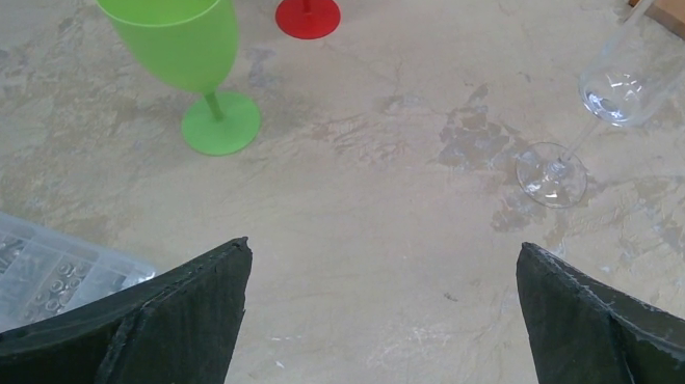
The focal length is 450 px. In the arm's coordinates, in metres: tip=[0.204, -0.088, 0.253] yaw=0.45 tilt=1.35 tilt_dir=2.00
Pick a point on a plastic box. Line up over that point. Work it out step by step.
Plastic box: at (24, 261)
Going straight down, the gripper lands at: (368, 352)
Gap right in the image ≈ -0.255 m
Gap up in the image ≈ 0.054 m
Image right, in the arm's axes = (cos(yaw), sin(yaw)) = (cos(0.45), sin(0.45)) = (0.900, 0.435)
Image up, in the arm's axes = (-sin(yaw), cos(yaw)) = (-0.435, 0.900)
Move = gap right · image right + gap up · image up = -0.255 · (0.900, 0.435) + 0.054 · (-0.435, 0.900) = (-0.253, -0.062) m
Goal = tip + move = (0.204, -0.088) + (-0.253, -0.062) = (-0.049, -0.150) m
Length of the move = √((-0.253)² + (-0.062)²) = 0.260 m
Already lined up (within 0.02 m)? 0.260 ≥ 0.02, so no
